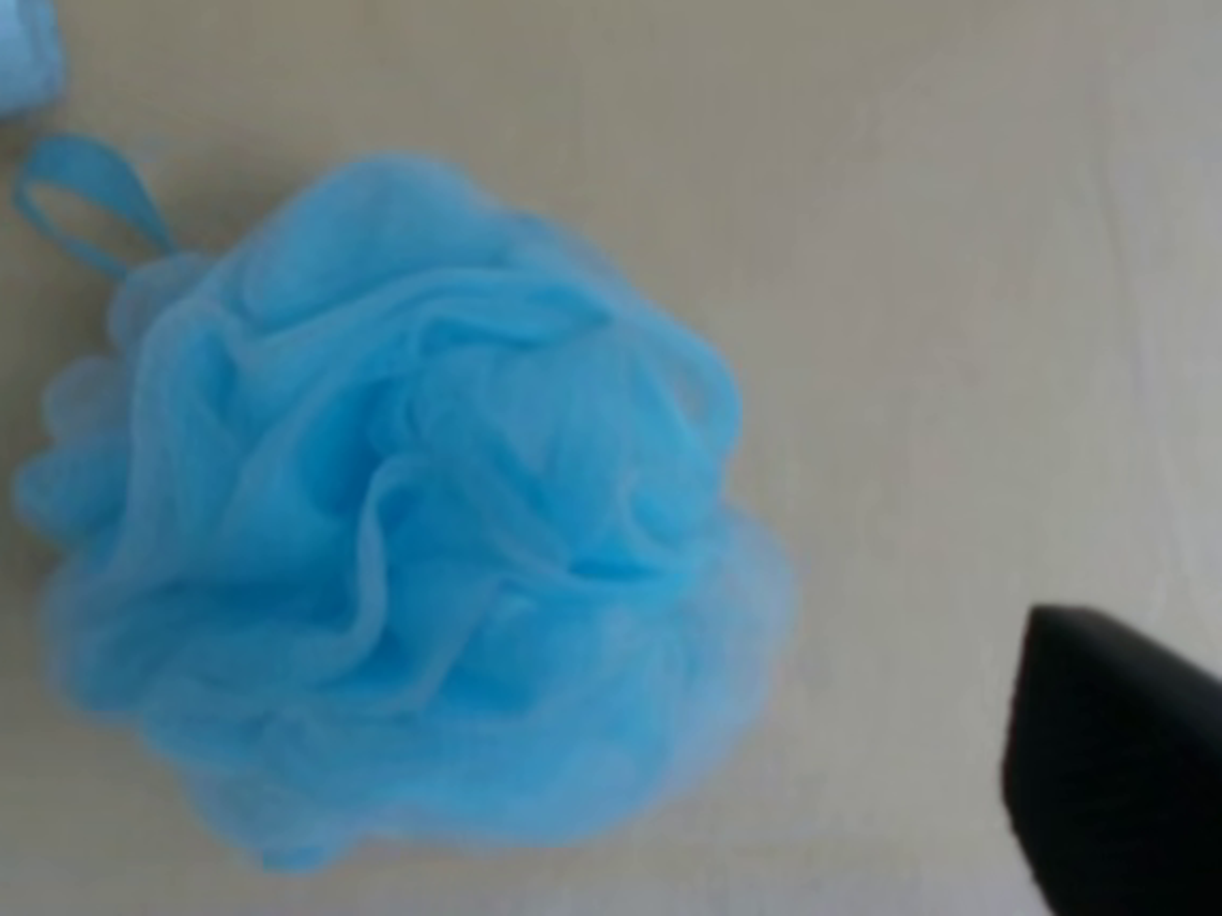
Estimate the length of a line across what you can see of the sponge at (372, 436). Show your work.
Real size ≈ 12.3 cm
Edge pixels: (307, 188), (477, 838)
Apparent size = sqrt((477 - 307)^2 + (838 - 188)^2) = 672 px
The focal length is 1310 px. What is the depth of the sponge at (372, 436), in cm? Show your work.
Depth = focal length * real size / apparent size = 1310 * 12.3 / 672 = 24.0 cm
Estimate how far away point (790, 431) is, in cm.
34.2
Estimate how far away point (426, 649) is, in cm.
22.2
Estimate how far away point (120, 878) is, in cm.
30.7
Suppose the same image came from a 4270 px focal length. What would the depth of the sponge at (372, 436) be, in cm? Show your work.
Depth = focal length * real size / apparent size = 4270 * 12.3 / 672 = 78.2 cm
